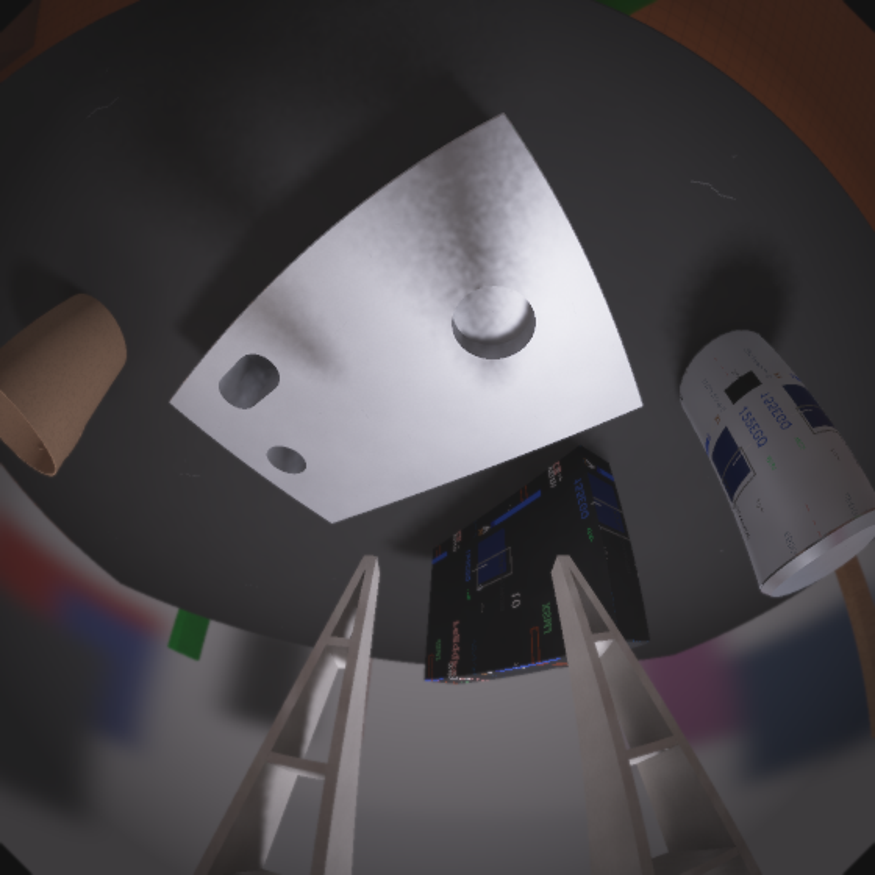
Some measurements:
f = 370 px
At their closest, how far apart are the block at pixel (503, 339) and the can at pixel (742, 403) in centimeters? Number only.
4.9

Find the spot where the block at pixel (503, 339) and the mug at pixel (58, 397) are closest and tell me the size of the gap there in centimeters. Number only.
7.0

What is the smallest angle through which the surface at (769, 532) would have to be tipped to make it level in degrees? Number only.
90

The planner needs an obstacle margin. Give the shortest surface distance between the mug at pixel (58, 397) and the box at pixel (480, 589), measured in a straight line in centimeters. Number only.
27.5

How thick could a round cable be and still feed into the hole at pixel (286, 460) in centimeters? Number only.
2.1

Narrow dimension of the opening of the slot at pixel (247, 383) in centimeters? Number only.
1.9

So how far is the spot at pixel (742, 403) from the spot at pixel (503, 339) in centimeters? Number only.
11.2

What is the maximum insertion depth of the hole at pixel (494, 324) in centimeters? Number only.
0.9

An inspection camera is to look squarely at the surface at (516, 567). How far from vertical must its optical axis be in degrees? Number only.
90

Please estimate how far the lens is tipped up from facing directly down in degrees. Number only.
46

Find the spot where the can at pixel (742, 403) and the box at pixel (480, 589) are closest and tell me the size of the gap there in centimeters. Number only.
6.2

